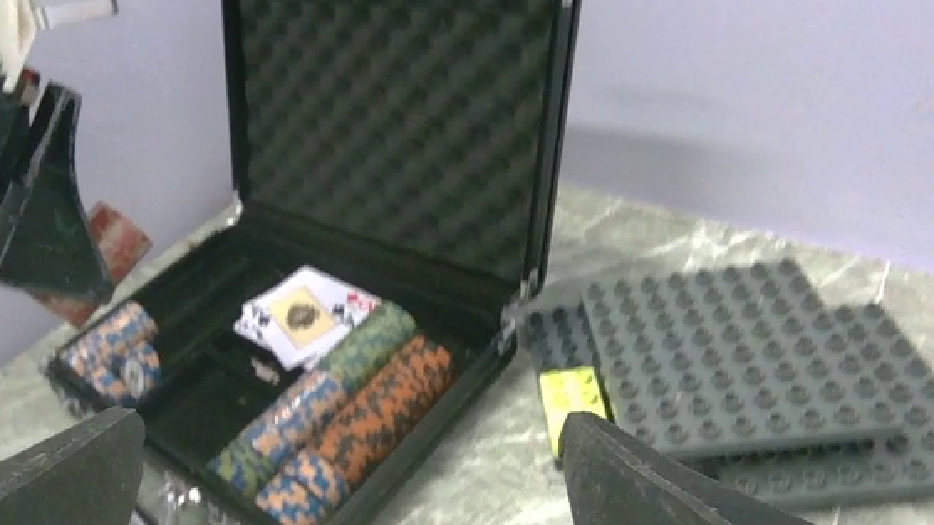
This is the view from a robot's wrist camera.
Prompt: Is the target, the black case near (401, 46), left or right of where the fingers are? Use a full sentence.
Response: The side of the gripper that the black case near (401, 46) is on is the right.

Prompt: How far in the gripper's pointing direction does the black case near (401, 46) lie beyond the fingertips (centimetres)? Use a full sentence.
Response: Moving straight along its axis, the tool tip reaches the level of the black case near (401, 46) after 37.3 cm.

